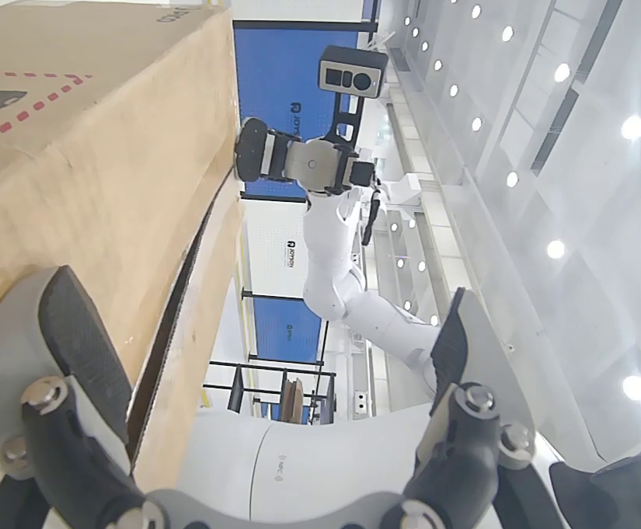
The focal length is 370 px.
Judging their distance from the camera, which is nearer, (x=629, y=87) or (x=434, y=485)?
(x=434, y=485)

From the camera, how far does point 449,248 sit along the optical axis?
645.5cm

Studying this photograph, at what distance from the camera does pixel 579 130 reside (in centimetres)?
493.3

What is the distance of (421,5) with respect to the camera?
6863 mm

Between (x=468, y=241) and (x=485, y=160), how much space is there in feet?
4.31

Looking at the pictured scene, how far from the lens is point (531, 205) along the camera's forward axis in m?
5.58

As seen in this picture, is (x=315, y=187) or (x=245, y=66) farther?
(x=245, y=66)

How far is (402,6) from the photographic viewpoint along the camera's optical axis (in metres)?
6.89

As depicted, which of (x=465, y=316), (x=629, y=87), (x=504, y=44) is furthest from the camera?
(x=504, y=44)

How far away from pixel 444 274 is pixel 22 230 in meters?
6.42

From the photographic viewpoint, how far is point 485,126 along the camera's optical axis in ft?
20.73

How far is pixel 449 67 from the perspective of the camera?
7.00 meters

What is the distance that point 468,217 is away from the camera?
253.56 inches

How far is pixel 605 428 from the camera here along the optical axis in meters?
4.23

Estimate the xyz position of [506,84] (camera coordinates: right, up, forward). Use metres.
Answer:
(2.769, 2.692, 5.859)

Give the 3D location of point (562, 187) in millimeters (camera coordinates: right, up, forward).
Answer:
(3144, 998, 5130)

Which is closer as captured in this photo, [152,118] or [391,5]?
[152,118]

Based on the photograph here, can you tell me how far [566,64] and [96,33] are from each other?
630.2 centimetres

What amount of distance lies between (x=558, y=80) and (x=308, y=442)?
611.3cm

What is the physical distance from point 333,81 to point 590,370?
5.43 m

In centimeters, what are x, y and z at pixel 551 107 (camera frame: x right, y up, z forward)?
(305.6, 208.0, 522.3)

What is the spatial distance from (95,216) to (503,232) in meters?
6.60

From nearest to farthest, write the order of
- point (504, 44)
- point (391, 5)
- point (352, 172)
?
point (352, 172) < point (504, 44) < point (391, 5)
